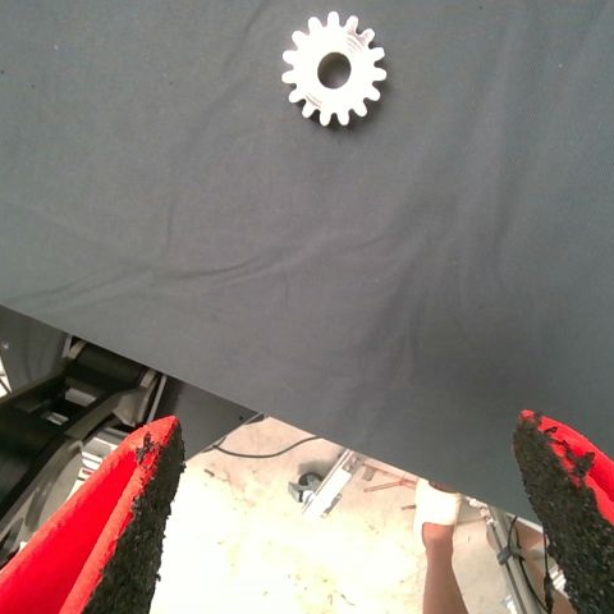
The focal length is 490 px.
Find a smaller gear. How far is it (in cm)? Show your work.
Position in the image: (331, 39)
Edges: (287, 71), (375, 66)
Size in the image = sqrt((375 - 287)^2 + (71 - 66)^2) = 88 px
Physical size ≈ 4.6 cm
Depth = focal length * physical size / size in the image = 490 * 4.6 / 88 = 25.6 cm
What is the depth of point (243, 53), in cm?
26.5
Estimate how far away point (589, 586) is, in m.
0.071
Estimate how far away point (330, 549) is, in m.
1.515
